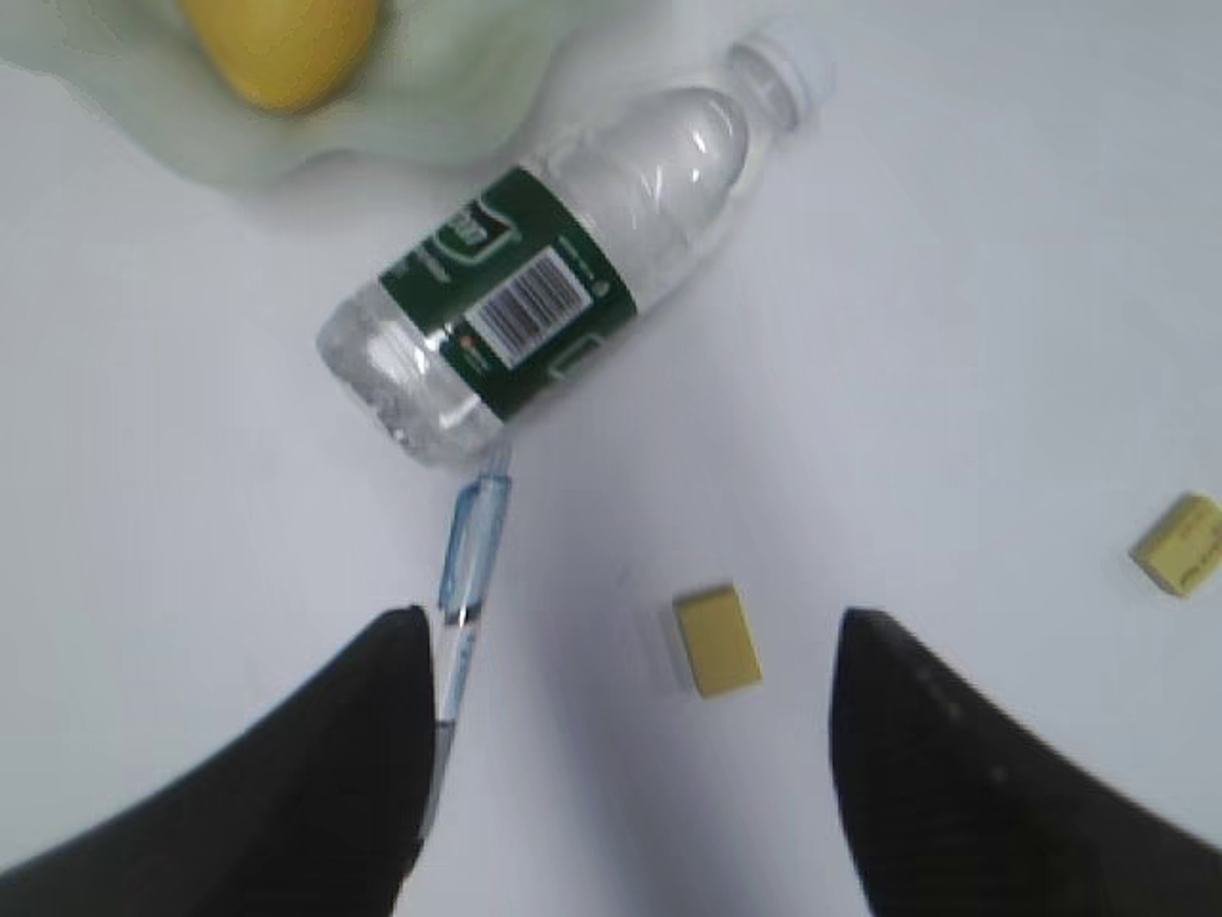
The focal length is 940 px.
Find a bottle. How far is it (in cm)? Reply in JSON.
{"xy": [489, 314], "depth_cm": 25.5}
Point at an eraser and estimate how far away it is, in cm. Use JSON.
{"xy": [715, 629], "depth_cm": 31.5}
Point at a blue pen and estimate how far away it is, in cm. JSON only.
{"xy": [482, 507], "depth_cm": 31.3}
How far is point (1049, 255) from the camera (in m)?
0.331
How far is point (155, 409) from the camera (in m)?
0.302
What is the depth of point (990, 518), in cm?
33.4
